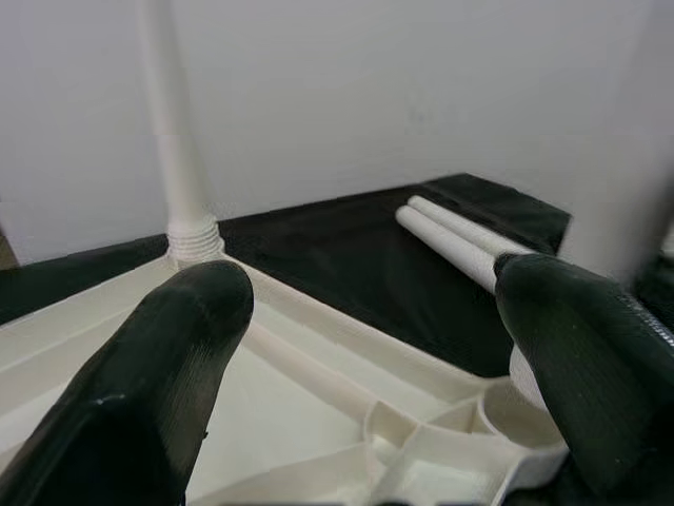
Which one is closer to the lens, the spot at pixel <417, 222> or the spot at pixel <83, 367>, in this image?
The spot at pixel <83, 367> is the nearer one.
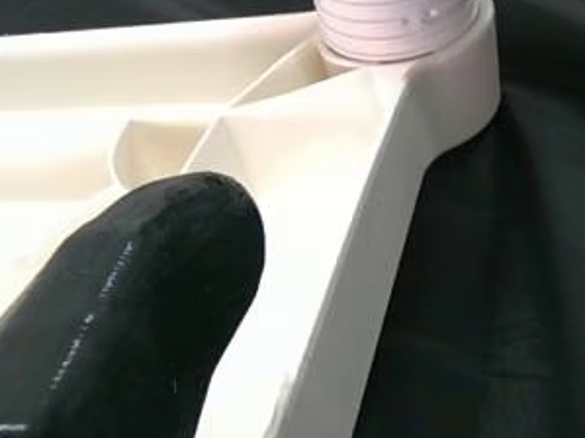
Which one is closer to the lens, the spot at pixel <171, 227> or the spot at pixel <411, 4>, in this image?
The spot at pixel <171, 227> is the nearer one.
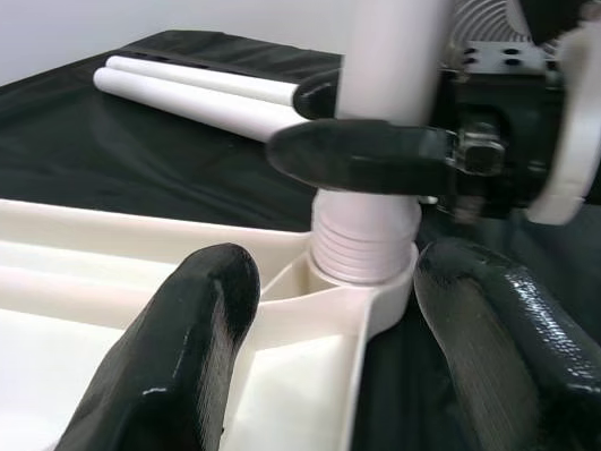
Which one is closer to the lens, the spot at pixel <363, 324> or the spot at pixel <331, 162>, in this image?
The spot at pixel <331, 162> is the nearer one.
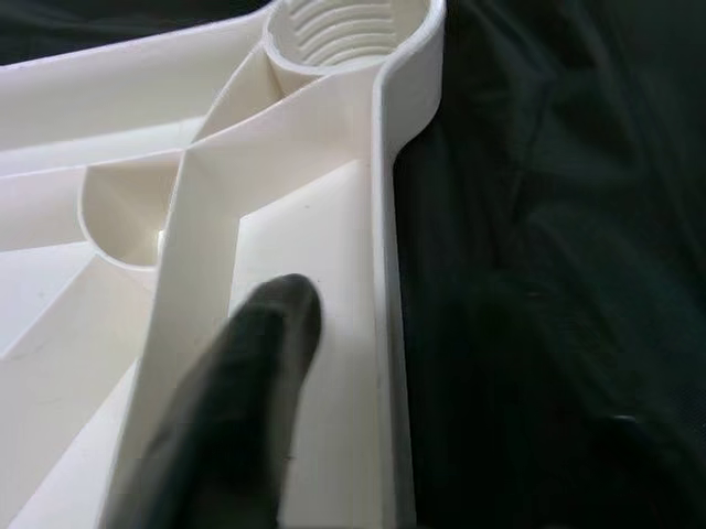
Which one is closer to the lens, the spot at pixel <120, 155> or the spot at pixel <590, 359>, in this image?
The spot at pixel <590, 359> is the nearer one.
